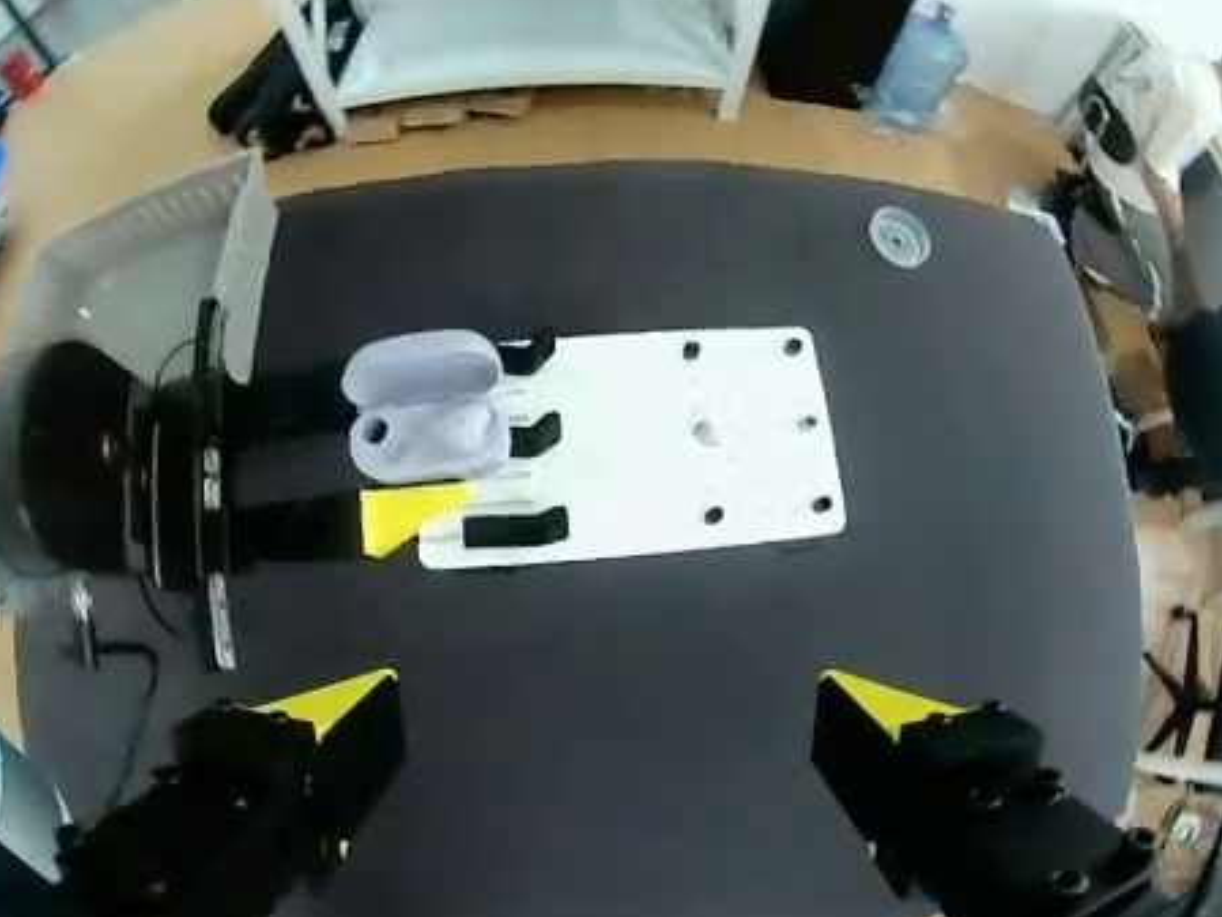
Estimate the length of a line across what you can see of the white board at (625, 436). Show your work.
Actual span ≈ 15.6 cm
Endpoints: (618, 337), (634, 554)
Span in the image = √((634 − 618)² + (554 − 337)²) = 218 px
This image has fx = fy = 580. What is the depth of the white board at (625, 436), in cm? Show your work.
Distance = focal length × actual span ÷ span in the image = 580 × 15.6 ÷ 218 = 41.5 cm
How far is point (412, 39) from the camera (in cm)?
124.4
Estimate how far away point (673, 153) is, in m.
1.353
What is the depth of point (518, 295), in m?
0.420
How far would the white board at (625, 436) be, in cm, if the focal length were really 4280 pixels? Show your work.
Distance = focal length × actual span ÷ span in the image = 4280 × 15.6 ÷ 218 = 306.3 cm
